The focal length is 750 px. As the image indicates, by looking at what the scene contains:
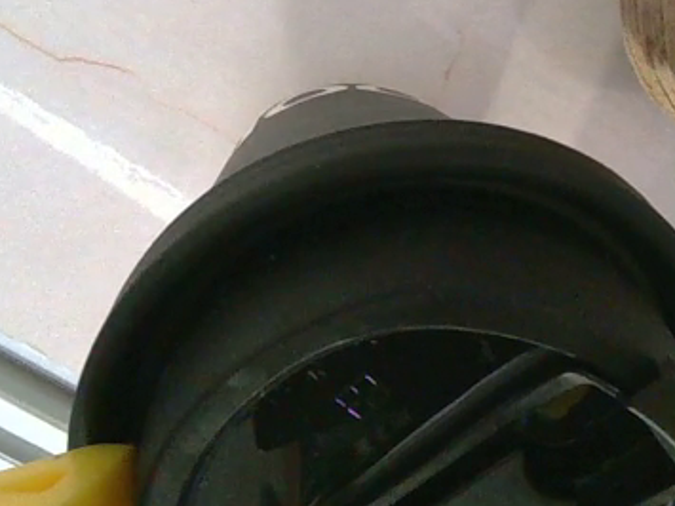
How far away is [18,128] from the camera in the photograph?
0.670 ft

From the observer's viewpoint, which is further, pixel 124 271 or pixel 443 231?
pixel 124 271

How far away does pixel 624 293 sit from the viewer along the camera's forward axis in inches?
3.40

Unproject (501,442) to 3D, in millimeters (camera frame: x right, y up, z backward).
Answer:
(19, -21, -84)

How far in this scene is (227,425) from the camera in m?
0.083

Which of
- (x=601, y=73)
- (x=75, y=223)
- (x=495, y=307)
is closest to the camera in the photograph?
(x=495, y=307)

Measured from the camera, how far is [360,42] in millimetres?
193

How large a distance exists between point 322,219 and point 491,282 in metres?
0.023

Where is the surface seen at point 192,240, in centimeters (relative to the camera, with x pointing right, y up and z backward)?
(-1.7, 0.2, -9.0)

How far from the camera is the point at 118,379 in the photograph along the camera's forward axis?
96 mm

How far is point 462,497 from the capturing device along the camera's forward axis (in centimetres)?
8.7

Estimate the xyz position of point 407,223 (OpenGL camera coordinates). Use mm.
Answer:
(8, 3, -86)

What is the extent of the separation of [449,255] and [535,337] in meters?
0.013

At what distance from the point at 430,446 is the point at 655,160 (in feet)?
0.490

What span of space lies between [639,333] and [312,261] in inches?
1.47

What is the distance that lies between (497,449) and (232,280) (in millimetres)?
37

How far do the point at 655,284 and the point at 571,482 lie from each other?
2.9 cm

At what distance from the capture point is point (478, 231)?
85mm

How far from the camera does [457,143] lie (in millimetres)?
88

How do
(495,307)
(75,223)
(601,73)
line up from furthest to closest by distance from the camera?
(75,223), (601,73), (495,307)

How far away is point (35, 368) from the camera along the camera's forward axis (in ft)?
0.756

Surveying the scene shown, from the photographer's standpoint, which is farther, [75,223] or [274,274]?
[75,223]

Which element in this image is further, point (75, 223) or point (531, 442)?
point (75, 223)
